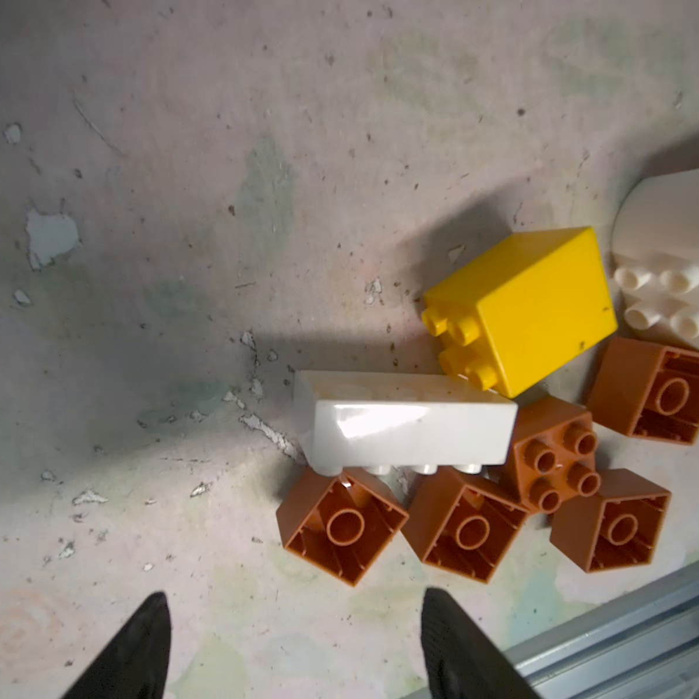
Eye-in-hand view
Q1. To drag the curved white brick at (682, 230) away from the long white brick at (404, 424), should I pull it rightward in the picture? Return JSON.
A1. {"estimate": "yes"}

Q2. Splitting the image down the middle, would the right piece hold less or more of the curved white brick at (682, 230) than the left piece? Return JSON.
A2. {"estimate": "more"}

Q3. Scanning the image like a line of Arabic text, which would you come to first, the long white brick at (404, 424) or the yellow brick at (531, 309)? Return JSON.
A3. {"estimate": "the yellow brick"}

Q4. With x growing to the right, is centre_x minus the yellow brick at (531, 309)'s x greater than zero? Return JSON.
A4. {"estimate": "no"}

